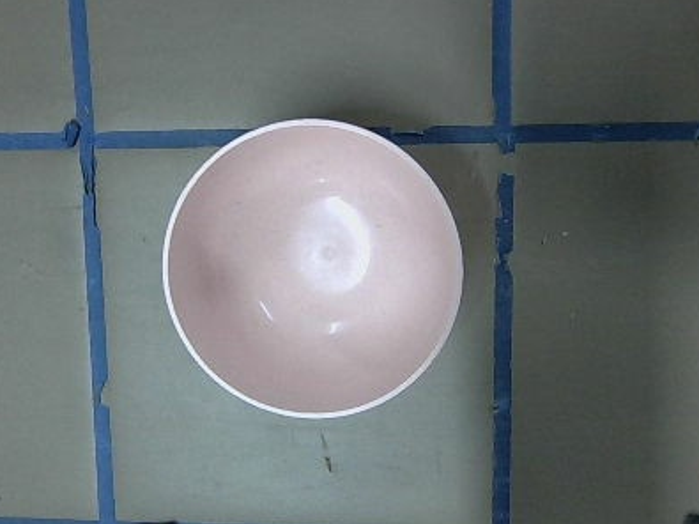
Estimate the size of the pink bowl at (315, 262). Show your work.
Real size ≈ 14.9 cm
Edges: (163, 269), (460, 269)
Size in the image = 460 - 163 = 297 px
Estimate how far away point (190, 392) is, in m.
0.489
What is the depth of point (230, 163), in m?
0.414
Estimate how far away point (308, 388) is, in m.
0.431
